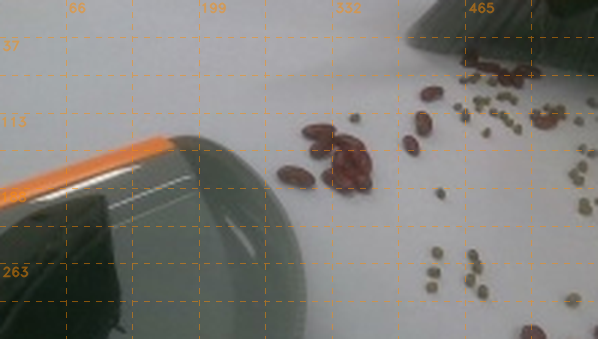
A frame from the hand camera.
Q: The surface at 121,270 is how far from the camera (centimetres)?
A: 20.7 centimetres
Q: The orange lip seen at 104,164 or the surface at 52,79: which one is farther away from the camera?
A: the surface at 52,79
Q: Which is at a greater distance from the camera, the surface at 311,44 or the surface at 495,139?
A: the surface at 311,44
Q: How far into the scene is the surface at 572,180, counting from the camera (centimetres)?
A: 27.7 centimetres
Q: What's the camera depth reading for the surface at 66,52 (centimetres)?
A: 31.4 centimetres
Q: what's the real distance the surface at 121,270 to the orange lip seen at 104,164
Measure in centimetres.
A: 5.6 centimetres
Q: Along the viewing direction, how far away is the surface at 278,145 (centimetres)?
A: 27.4 centimetres
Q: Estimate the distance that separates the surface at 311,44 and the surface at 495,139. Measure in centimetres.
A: 12.2 centimetres
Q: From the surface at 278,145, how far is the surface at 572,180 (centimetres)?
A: 14.1 centimetres
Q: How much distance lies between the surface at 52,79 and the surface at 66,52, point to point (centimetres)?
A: 2.6 centimetres
